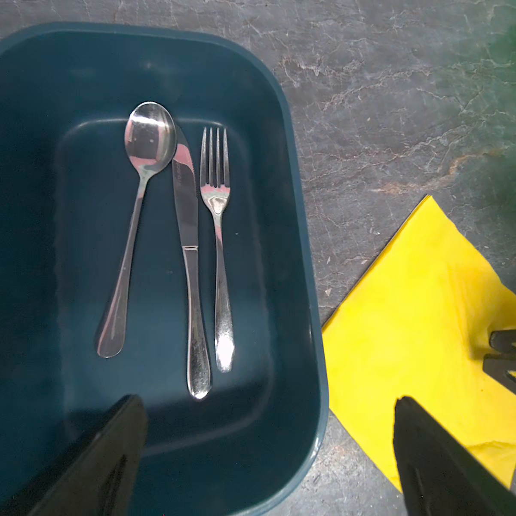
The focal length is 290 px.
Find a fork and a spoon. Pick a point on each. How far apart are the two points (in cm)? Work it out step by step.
Fork: pixel (213, 167), depth ≈ 22.7 cm
Spoon: pixel (150, 126), depth ≈ 21.0 cm
Offset in the image plane ≈ 4.9 cm
Depth offset = 22.7 - 21.0 = 1.7 cm
Total distance = √(offset in the image plane² + depth offset²) = √(4.9² + 1.7²) = 5.2 cm
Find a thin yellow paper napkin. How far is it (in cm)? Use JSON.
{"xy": [405, 334], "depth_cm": 24.5}
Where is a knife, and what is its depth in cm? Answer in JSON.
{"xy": [185, 185], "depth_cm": 21.8}
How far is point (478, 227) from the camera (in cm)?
28.5
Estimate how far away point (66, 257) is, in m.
0.19
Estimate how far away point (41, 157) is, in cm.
18.7
